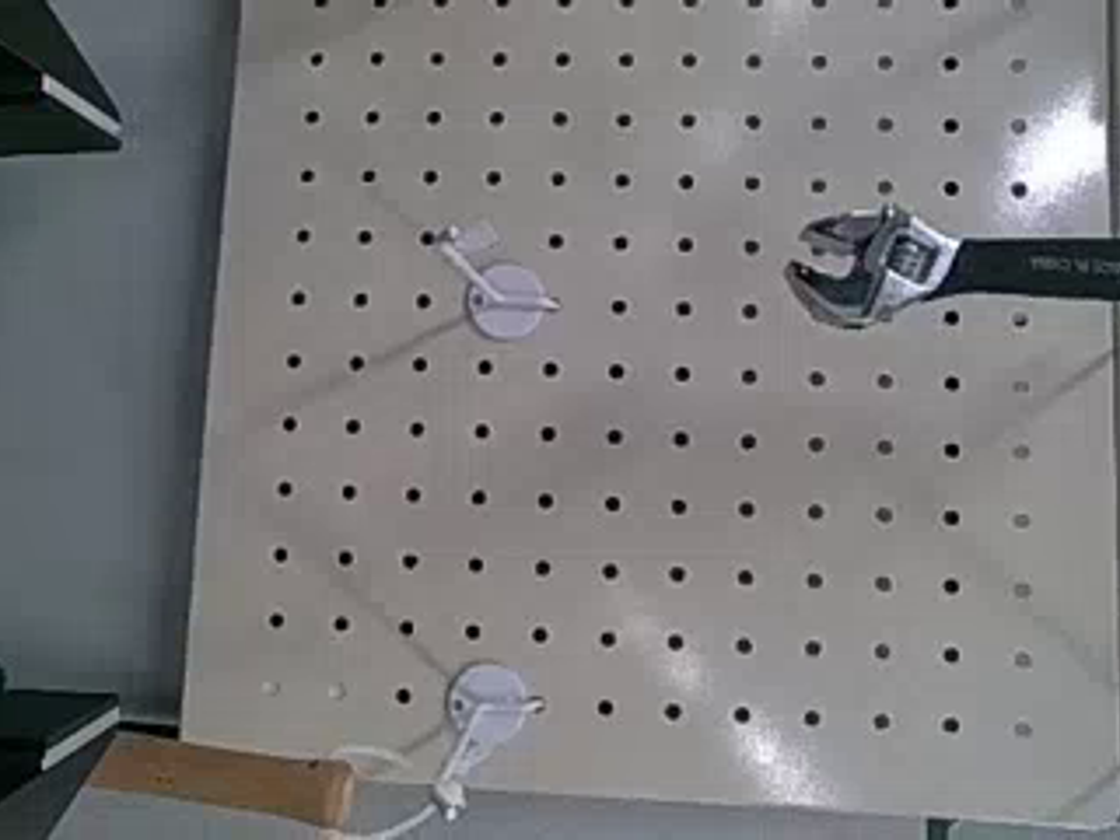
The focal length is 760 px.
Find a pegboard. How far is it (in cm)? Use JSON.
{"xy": [754, 516], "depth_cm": 32.7}
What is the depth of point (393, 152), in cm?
35.1
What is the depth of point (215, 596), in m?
0.337
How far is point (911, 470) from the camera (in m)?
0.325
